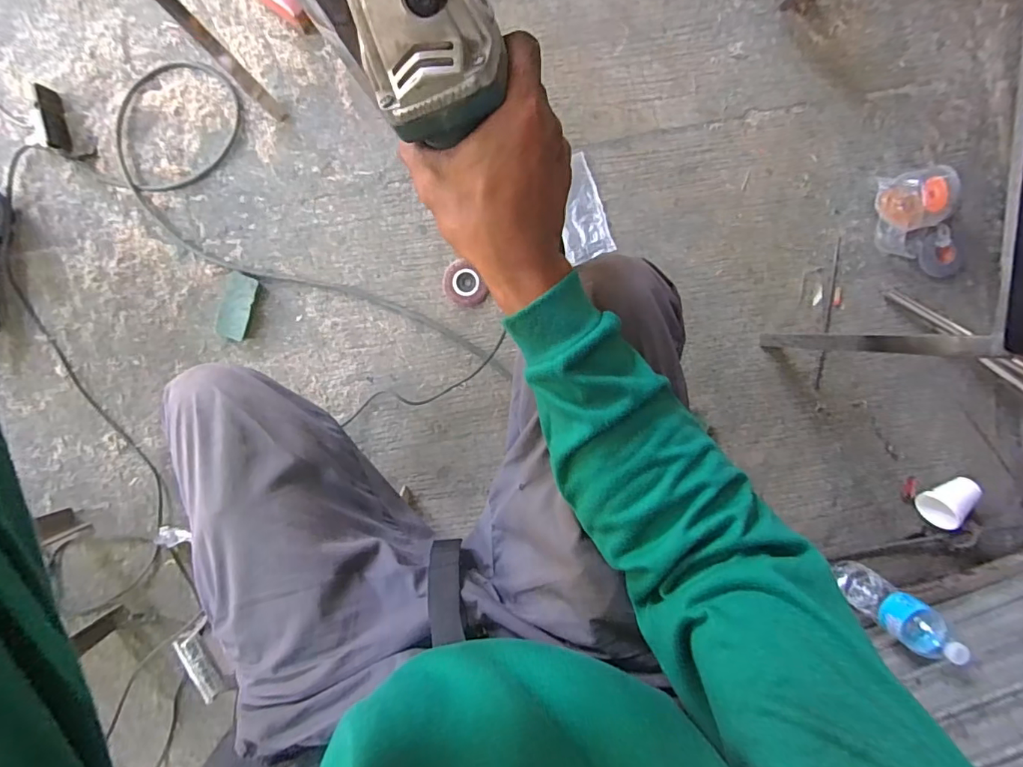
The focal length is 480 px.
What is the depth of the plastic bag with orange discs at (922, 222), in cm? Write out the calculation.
Opposite edges: (932, 165), (932, 278)
Real size ≈ 21.2 cm
Apparent size = 278 - 165 = 113 px
Distance from the camera = focal length · real size / apparent size = 480 · 21.2 / 113 = 90.1 cm
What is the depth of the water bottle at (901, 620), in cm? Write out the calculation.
Opposite edges: (833, 563), (966, 664)
Real size ≈ 30.7 cm
Apparent size = √((966 - 833)² + (664 - 563)²) = 167 px
Distance from the camera = focal length · real size / apparent size = 480 · 30.7 / 167 = 88.2 cm
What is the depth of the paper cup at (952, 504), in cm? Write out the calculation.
Opposite edges: (920, 516), (981, 489)
Real size ≈ 13.5 cm
Apparent size = √((981 - 920)² + (516 - 489)²) = 67 px
Distance from the camera = focal length · real size / apparent size = 480 · 13.5 / 67 = 96.7 cm
